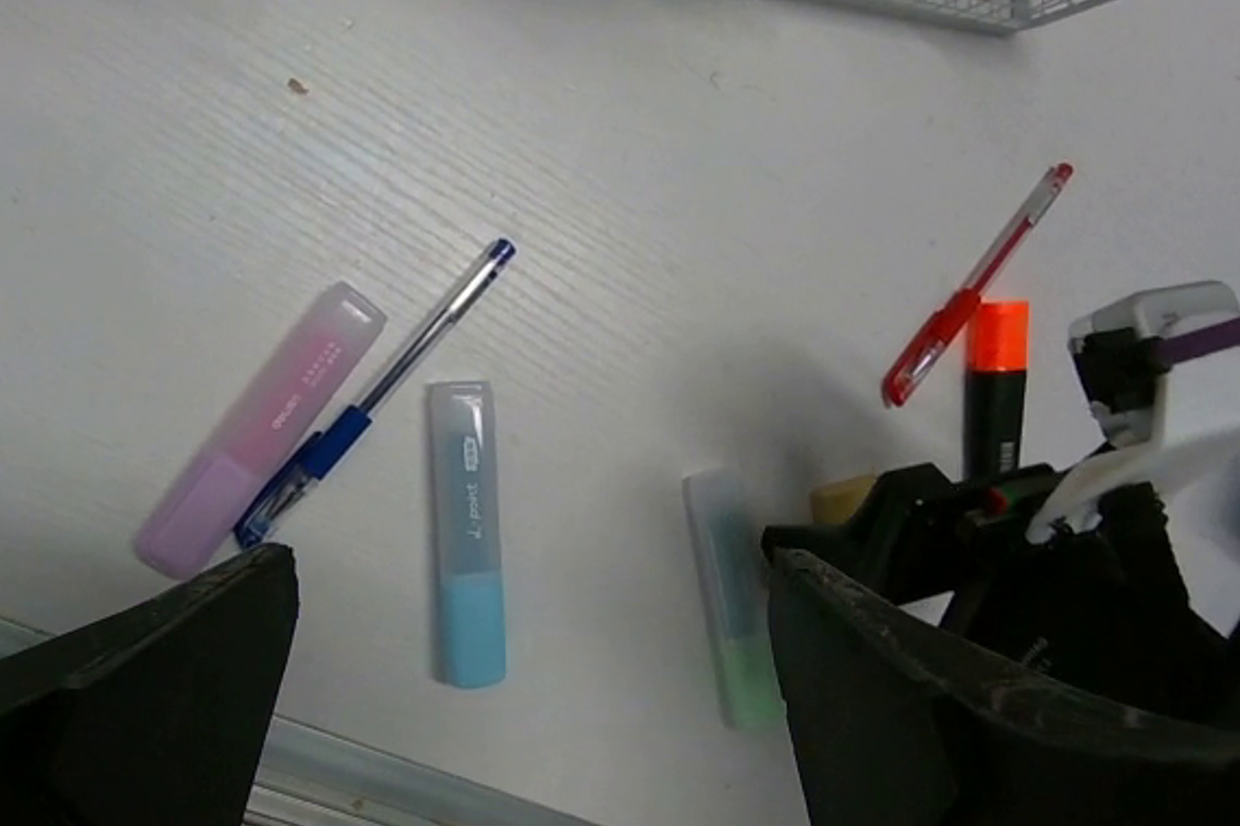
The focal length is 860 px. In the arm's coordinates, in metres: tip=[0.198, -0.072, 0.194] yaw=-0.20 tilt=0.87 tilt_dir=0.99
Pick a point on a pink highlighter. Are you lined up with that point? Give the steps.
Pink highlighter: pixel (260, 458)
Where the gripper would land, going straight down: (354, 471)
Error right in the image ≈ -0.033 m
Error up in the image ≈ 0.007 m
Image right, in the arm's axes = (cos(yaw), sin(yaw)) = (cos(-0.20), sin(-0.20)) = (0.980, -0.199)
Image up, in the arm's axes = (-sin(yaw), cos(yaw)) = (0.199, 0.980)
Move = error right × image right + error up × image up = -0.033 × (0.980, -0.199) + 0.007 × (0.199, 0.980) = (-0.031, 0.013) m
New position = tip + move = (0.198, -0.072) + (-0.031, 0.013) = (0.167, -0.059) m
Length of the move = √((-0.031)² + 0.013²) = 0.034 m
Lined up (within 0.02 m)? 0.034 ≥ 0.02, so no
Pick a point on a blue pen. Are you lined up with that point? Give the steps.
Blue pen: pixel (380, 386)
Where the gripper would land, going straight down: (354, 471)
Error right in the image ≈ 0.010 m
Error up in the image ≈ 0.032 m
Image right, in the arm's axes = (cos(yaw), sin(yaw)) = (cos(-0.20), sin(-0.20)) = (0.980, -0.199)
Image up, in the arm's axes = (-sin(yaw), cos(yaw)) = (0.199, 0.980)
Move = error right × image right + error up × image up = 0.010 × (0.980, -0.199) + 0.032 × (0.199, 0.980) = (0.016, 0.029) m
New position = tip + move = (0.198, -0.072) + (0.016, 0.029) = (0.214, -0.043) m
Length of the move = √(0.016² + 0.029²) = 0.033 m
Lined up (within 0.02 m)? 0.033 ≥ 0.02, so no
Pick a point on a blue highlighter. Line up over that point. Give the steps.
Blue highlighter: pixel (465, 561)
Where the gripper would land, going straight down: (354, 471)
Error right in the image ≈ 0.038 m
Error up in the image ≈ -0.034 m
Image right, in the arm's axes = (cos(yaw), sin(yaw)) = (cos(-0.20), sin(-0.20)) = (0.980, -0.199)
Image up, in the arm's axes = (-sin(yaw), cos(yaw)) = (0.199, 0.980)
Move = error right × image right + error up × image up = 0.038 × (0.980, -0.199) + (-0.034) × (0.199, 0.980) = (0.030, -0.041) m
New position = tip + move = (0.198, -0.072) + (0.030, -0.041) = (0.228, -0.113) m
Length of the move = √(0.030² + (-0.041)²) = 0.051 m
Lined up before moving (within 0.02 m)? 0.051 ≥ 0.02, so no
